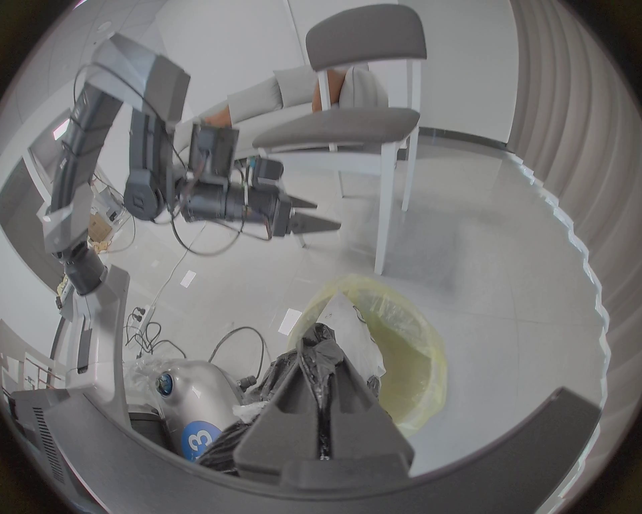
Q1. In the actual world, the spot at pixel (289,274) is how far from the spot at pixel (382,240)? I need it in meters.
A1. ~0.342 m.

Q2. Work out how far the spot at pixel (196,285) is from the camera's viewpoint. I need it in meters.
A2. ~0.676 m.

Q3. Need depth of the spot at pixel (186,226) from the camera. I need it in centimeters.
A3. ~102.2 cm.

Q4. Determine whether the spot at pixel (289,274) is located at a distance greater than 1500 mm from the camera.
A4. No.

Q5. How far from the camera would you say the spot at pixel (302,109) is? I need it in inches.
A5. ~42.5 in.

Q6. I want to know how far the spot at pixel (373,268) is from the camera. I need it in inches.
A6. ~22.4 in.

